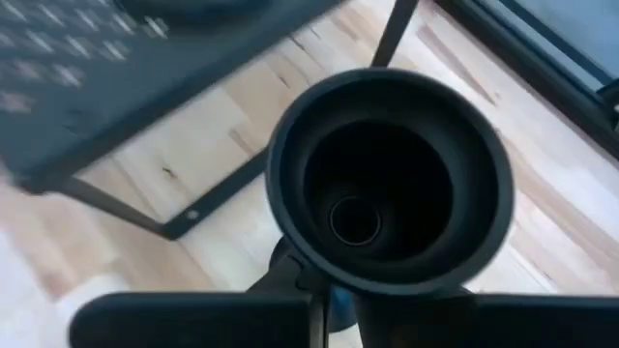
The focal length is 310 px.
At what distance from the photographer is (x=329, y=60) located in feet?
0.920

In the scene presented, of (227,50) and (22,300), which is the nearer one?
(227,50)

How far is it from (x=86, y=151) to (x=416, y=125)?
3.84 inches

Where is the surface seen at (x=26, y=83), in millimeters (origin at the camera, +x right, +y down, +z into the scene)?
(-88, -29, 97)

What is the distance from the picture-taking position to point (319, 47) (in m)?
0.284

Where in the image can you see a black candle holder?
(389, 179)

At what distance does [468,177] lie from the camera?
72mm

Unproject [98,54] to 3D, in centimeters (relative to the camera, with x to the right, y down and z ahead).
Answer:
(-7.0, -4.0, 10.3)

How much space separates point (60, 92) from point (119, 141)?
0.072ft

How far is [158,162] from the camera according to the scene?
0.233 metres

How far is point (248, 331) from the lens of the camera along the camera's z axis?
0.035 meters

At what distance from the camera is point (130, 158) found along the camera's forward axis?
23.1cm

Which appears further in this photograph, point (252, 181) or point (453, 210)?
point (252, 181)

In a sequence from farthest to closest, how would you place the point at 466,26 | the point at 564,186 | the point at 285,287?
the point at 466,26
the point at 564,186
the point at 285,287

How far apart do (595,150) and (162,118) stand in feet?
1.169

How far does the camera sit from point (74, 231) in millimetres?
211

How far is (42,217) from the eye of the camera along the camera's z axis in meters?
0.212

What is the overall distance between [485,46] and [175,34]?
1.008 feet
